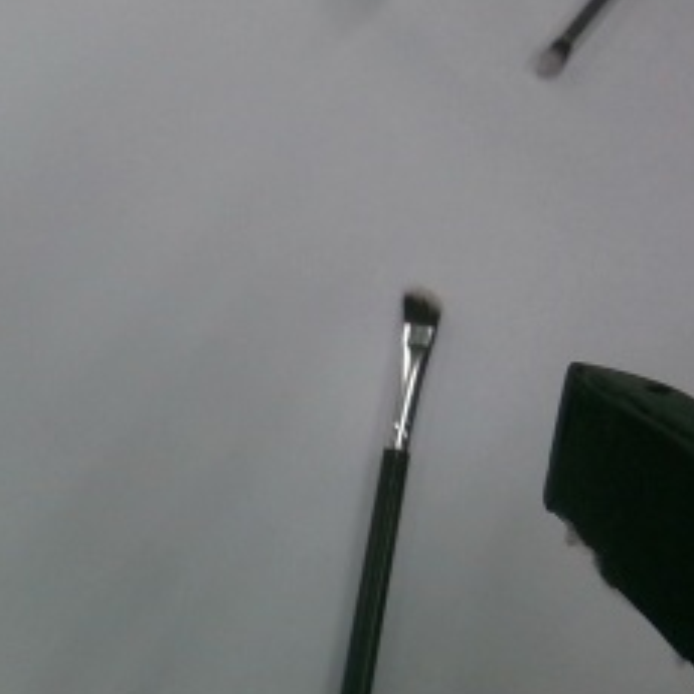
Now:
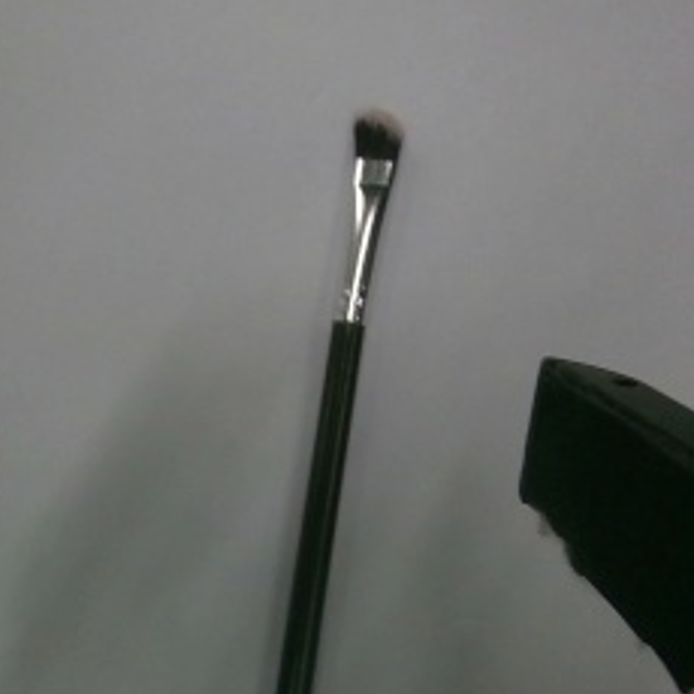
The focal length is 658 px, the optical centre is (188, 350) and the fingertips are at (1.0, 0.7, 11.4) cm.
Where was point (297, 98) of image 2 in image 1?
[358, 275]
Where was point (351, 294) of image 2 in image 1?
[399, 427]
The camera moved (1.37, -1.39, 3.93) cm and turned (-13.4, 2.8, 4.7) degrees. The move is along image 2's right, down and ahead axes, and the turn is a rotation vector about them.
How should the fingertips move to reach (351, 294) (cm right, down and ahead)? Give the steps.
In image 1: (399, 427)
Lens distortion: small
With the camera's turn undone = (399, 427) rotated by (13.4, -2.8, -4.7) degrees = (364, 256)
Parallax in y = 256 - 294 = -38 px
Pixels from centre = 256 - 350 = -94 px
Depth = (focal length * move down - pixels from centre * move ahead) / parallax = (658 * (-1.39) - (-94) * 3.93) / (-38) = (-914.62 - (-369.42)) / (-38) = -545.2 / (-38) = 14.3 cm
Right of the camera = (x - centre x) * depth / focal length = (351 - 188) * 14.3 / 658 = 3.5 cm
Down from the camera = (y - centre y) * depth / focal length = (294 - 350) * 14.3 / 658 = -1.2 cm
From the fingertips = (right, down, depth) - fingertips = (3.5, -1.2, 14.3) - (1.0, 0.7, 11.4) = (2.5, -1.9, 2.9) cm
Is that point where the fingertips would close? no
